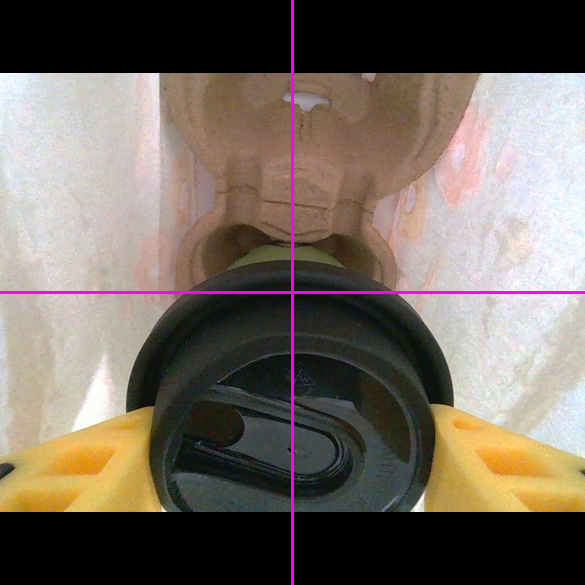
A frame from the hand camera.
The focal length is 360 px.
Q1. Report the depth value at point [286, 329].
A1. about 6.8cm

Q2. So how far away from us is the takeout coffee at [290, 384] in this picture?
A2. about 7.2cm

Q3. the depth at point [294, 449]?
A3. about 7.9cm

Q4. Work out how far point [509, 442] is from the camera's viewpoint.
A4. about 7.2cm

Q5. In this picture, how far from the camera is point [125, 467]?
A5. about 6.9cm

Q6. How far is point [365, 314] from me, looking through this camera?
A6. about 8.0cm

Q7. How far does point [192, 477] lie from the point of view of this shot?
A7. about 7.7cm

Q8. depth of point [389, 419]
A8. about 7.5cm

